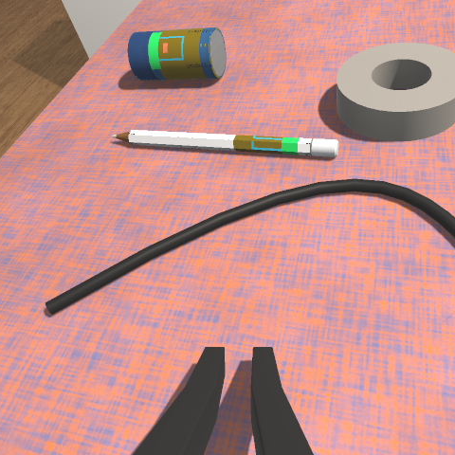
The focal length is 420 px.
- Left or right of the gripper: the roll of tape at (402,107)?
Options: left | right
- right
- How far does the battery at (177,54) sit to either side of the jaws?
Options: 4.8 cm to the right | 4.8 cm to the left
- 4.8 cm to the left
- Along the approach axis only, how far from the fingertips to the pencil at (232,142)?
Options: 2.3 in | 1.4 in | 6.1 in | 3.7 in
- 3.7 in
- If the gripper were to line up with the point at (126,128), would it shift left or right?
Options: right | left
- left
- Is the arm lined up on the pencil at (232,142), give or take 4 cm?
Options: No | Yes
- No
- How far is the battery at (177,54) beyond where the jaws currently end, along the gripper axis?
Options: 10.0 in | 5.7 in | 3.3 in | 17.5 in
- 5.7 in
